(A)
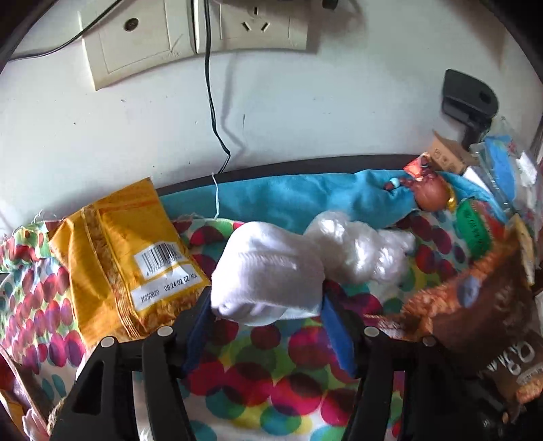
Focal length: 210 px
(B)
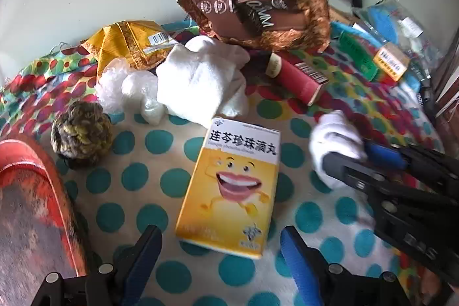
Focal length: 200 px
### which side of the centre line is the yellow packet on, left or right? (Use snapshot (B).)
Left.

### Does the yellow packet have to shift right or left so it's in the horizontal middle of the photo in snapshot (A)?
Right.

